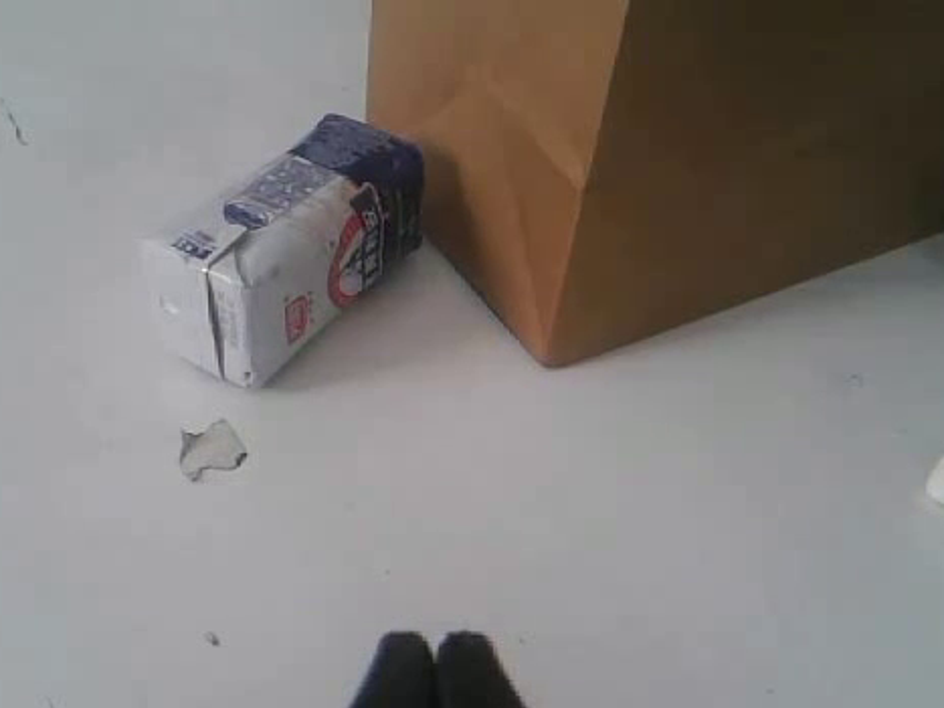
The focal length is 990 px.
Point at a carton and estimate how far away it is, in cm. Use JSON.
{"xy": [284, 270], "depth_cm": 30.7}
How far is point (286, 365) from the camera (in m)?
0.340
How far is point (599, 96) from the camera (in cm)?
27.0
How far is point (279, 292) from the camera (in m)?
0.308
